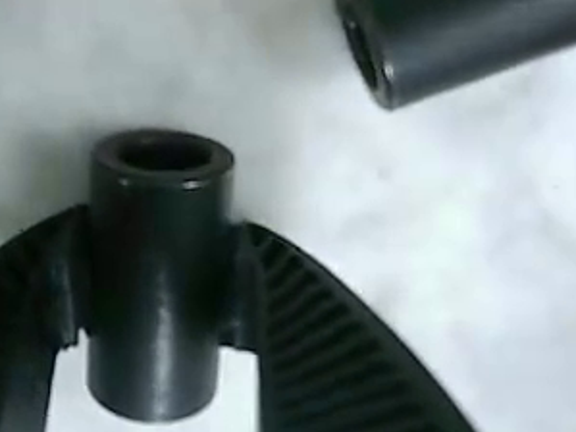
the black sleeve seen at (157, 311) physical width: 2cm
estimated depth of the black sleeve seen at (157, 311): 12cm
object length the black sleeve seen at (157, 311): 4cm
